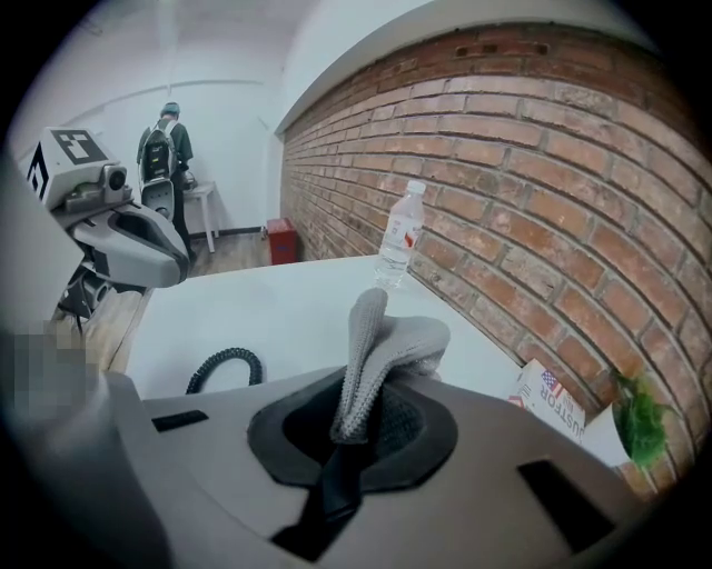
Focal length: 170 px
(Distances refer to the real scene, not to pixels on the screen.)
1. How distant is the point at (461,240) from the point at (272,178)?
about 253.6 cm
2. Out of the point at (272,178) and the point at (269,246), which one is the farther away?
the point at (272,178)
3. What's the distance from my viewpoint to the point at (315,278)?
about 35.9 cm
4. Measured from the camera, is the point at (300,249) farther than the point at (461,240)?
yes
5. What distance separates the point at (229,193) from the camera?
about 180.4 cm
